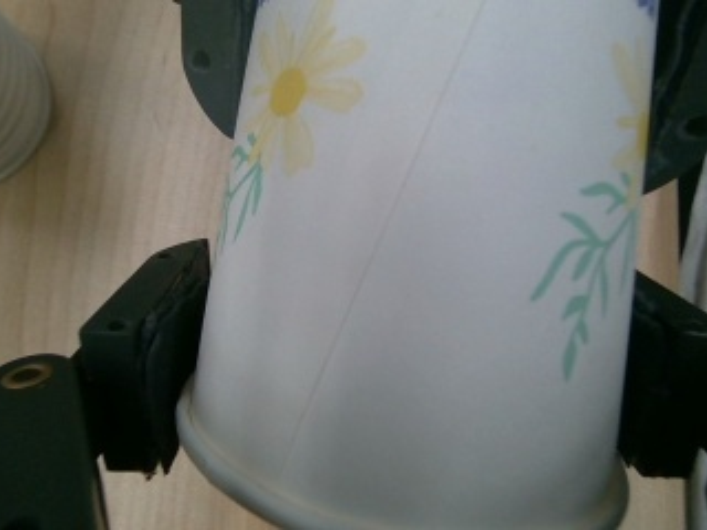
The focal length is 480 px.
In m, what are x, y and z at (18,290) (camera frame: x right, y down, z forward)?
(-0.121, 0.009, 0.166)

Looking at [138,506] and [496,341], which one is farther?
[138,506]

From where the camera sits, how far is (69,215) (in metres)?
0.172

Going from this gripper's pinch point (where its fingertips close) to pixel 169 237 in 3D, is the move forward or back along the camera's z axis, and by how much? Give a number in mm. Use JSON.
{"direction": "forward", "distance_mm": 61}

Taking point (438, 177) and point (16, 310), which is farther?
point (16, 310)

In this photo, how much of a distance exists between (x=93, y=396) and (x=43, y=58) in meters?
0.179

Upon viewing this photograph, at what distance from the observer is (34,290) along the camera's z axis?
0.166m

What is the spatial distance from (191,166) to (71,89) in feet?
0.187

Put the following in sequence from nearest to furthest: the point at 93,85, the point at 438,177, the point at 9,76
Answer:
the point at 438,177 < the point at 9,76 < the point at 93,85

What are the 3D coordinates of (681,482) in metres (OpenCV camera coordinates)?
(0.119, 0.079, 0.179)

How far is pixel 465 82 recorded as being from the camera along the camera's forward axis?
0.164ft

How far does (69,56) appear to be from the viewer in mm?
182

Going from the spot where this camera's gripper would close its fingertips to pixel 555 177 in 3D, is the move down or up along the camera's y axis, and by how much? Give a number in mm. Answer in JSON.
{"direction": "up", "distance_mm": 17}

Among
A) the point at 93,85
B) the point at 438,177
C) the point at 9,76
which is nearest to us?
the point at 438,177

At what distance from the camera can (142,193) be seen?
0.176m

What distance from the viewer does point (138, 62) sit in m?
0.184

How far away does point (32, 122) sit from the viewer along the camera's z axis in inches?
6.59

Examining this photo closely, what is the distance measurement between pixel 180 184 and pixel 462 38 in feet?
0.492

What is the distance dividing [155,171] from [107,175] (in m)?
0.018

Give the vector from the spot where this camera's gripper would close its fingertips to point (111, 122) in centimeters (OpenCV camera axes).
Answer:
(-9.7, -6.3, 6.5)

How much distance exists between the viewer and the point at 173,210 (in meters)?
0.176

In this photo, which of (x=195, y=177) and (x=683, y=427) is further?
(x=195, y=177)

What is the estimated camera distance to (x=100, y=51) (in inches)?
7.22

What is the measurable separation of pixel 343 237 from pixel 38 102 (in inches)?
6.86

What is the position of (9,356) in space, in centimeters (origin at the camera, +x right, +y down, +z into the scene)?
(-12.2, 3.2, 16.2)

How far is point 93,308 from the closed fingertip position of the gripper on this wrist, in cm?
11.1

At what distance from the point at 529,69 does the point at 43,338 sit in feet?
0.583
